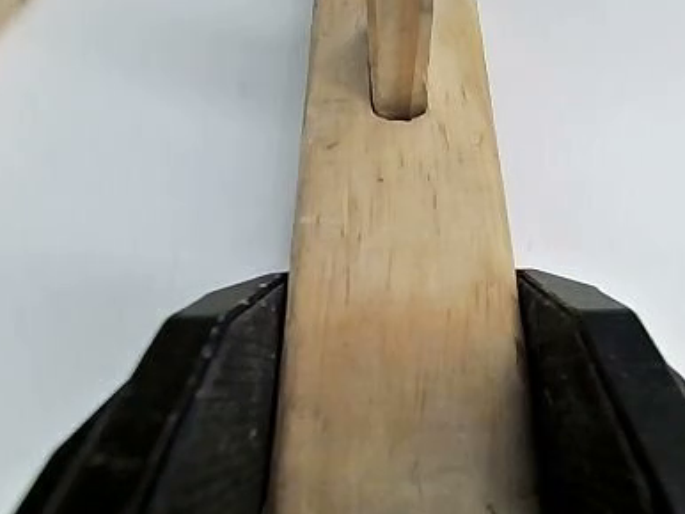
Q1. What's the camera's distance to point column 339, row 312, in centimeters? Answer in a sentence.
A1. The camera is separated from point column 339, row 312 by 8.7 centimetres.

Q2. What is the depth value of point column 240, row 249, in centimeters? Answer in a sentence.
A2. The camera's distance to point column 240, row 249 comes out to 12.1 centimetres.

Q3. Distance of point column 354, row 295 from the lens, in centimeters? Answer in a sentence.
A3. The camera sees point column 354, row 295 at a depth of 8.9 centimetres.

